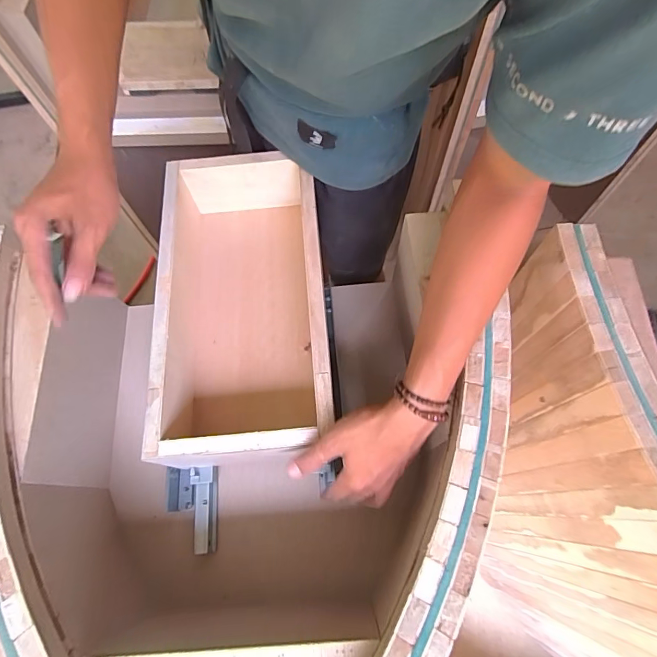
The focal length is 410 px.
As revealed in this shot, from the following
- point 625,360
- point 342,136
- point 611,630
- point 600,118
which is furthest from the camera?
point 611,630

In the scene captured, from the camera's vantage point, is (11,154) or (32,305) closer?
(32,305)

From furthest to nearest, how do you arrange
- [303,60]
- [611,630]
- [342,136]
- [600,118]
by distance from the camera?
[611,630]
[342,136]
[303,60]
[600,118]

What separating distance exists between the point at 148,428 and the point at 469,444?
0.320 m

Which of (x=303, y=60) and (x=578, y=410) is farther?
(x=578, y=410)

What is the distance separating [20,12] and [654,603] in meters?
1.270

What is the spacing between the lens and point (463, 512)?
0.339 m

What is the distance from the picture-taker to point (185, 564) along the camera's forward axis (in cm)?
52.4

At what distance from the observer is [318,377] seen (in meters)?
0.446

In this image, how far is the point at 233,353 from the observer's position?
0.569 meters

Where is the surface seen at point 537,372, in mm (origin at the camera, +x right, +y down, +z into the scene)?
(265, 56, 522)

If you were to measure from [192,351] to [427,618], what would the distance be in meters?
0.405

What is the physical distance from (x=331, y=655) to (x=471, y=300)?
1.020 feet

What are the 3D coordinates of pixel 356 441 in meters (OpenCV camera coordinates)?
(0.026, 0.103, 0.376)

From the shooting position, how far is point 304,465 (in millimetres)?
398

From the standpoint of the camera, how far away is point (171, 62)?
2.506ft

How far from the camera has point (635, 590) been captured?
0.425m

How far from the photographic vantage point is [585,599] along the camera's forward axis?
0.545m

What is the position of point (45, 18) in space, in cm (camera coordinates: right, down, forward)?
(-22.6, -24.8, 33.0)

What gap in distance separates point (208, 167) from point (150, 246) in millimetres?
188

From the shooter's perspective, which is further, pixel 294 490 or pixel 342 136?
pixel 294 490

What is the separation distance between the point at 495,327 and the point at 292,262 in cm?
32.2

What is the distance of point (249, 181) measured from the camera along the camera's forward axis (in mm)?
609
